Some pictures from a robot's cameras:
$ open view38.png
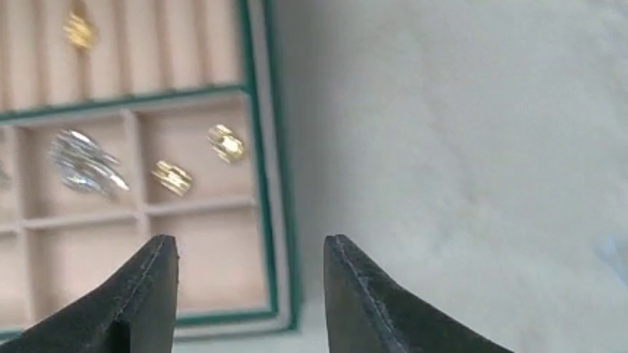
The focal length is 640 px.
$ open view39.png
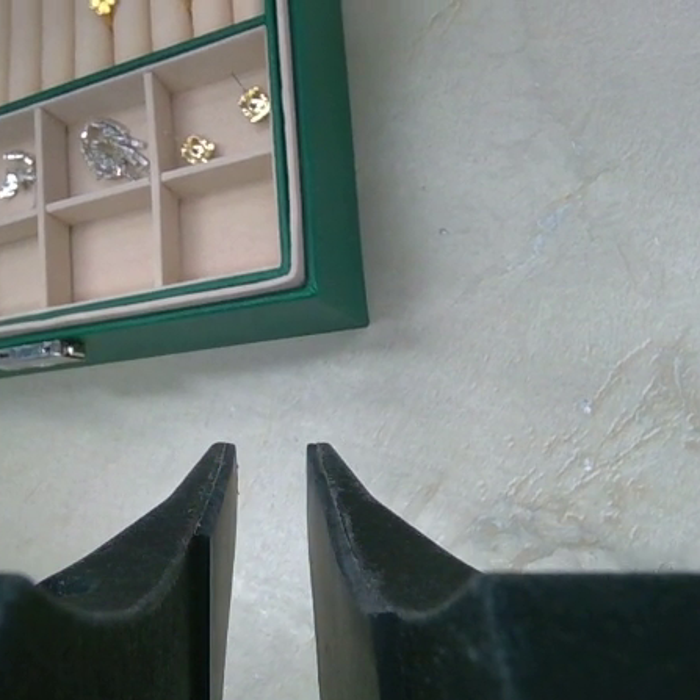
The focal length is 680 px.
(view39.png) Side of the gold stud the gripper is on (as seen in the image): right
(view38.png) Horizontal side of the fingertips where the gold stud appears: left
